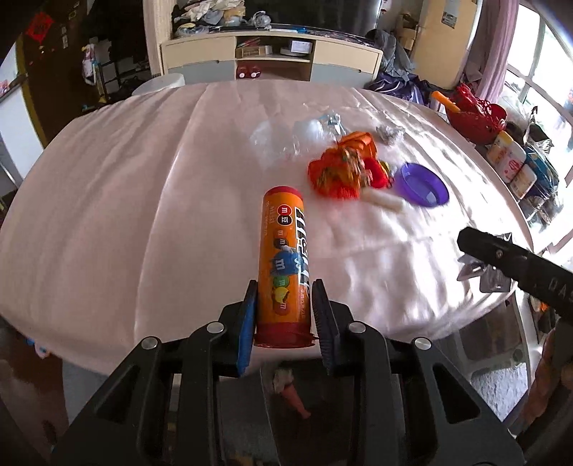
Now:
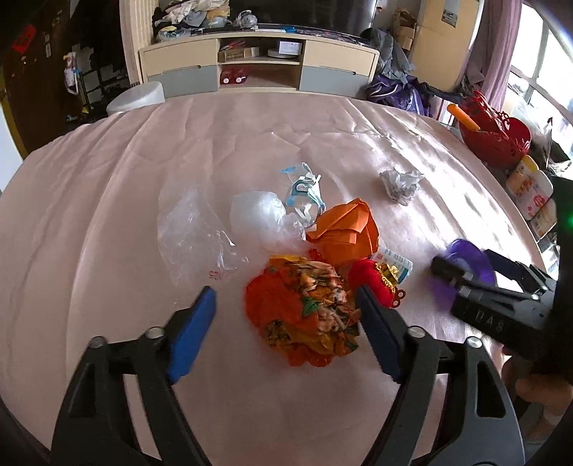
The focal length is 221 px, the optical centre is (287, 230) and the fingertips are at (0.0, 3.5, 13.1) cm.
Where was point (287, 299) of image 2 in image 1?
[331, 159]
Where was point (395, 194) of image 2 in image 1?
[386, 137]
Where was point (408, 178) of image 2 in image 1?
[394, 129]
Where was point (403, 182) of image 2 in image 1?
[391, 131]
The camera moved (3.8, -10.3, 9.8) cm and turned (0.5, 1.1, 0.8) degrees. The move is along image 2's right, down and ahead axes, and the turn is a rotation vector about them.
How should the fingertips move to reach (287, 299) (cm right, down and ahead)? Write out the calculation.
In image 1: (331, 159)
Lens distortion: too large to triangulate
Depth by eye: about 10.1 cm
Right of the camera = (x - centre x) * depth / focal length = (287 - 287) * 10.1 / 221 = 0.0 cm
Down from the camera = (y - centre y) * depth / focal length = (299 - 230) * 10.1 / 221 = 3.2 cm
Offset = (right, down, depth) - fingertips = (0.0, 3.2, 10.1) - (0.0, 3.5, 13.1) = (0.0, -0.3, -3.0) cm
Would closing now pinch that exact spot? maybe
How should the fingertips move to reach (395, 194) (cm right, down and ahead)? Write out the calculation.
In image 1: (386, 137)
Lens distortion: too large to triangulate
Depth by eye: about 18.8 cm
Right of the camera: about 10.1 cm
Down from the camera: about -3.4 cm
Offset = (right, down, depth) - fingertips = (10.1, -3.4, 18.8) - (0.0, 3.5, 13.1) = (10.1, -6.9, 5.7) cm
Would closing now pinch that exact spot? no
